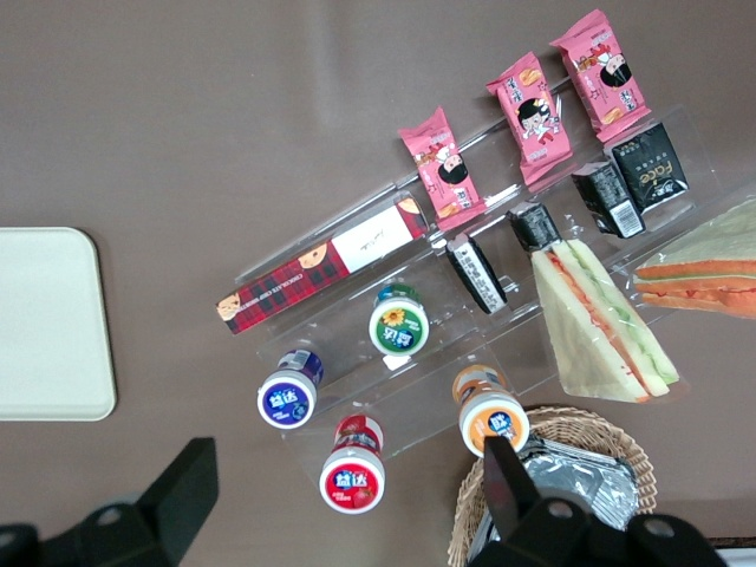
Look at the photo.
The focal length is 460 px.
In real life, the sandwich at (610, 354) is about 14.7 cm long.
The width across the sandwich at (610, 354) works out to 7.9 cm.
